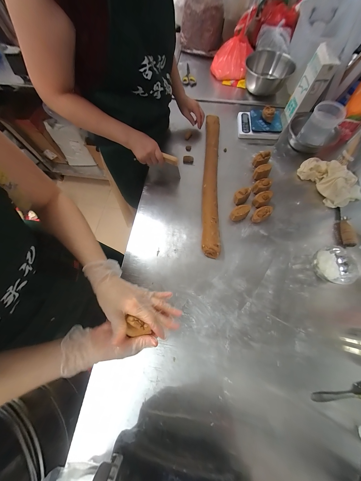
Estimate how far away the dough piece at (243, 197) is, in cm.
57.3
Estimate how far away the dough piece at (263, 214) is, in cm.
56.0
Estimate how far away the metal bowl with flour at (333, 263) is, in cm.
48.2
